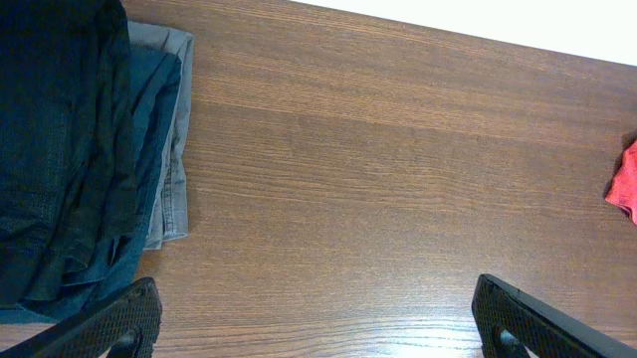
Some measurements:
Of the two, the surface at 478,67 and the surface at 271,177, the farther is the surface at 478,67.
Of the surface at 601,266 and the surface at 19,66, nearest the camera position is the surface at 19,66.
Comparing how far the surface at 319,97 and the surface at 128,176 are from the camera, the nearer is the surface at 128,176.
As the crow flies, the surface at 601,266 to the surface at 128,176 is 599 millimetres.
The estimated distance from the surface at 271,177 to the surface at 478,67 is 329 millimetres.
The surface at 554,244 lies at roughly 435 millimetres from the camera.
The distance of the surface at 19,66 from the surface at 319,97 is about 277 millimetres.
